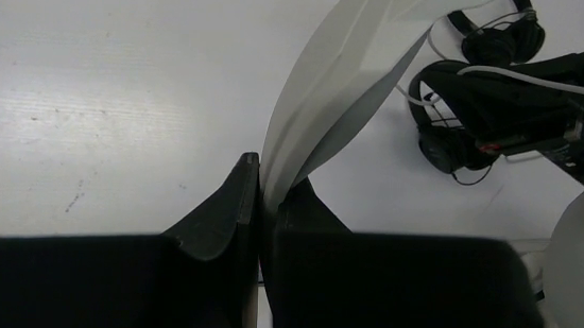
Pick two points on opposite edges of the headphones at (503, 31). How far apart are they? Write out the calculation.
True size ≈ 11.9 cm
Opposite edges: (462, 46), (536, 20)
Apparent size = sqrt((536 - 462)^2 + (46 - 20)^2) = 78 px
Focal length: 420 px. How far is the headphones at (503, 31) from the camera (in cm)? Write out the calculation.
Distance from the camera = focal length * true size / apparent size = 420 * 11.9 / 78 = 64.1 cm
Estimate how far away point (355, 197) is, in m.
0.590
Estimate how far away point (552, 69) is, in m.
0.336
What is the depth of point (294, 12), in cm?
59.0
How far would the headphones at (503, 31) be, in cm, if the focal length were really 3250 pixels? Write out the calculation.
Distance from the camera = focal length * true size / apparent size = 3250 * 11.9 / 78 = 495.8 cm
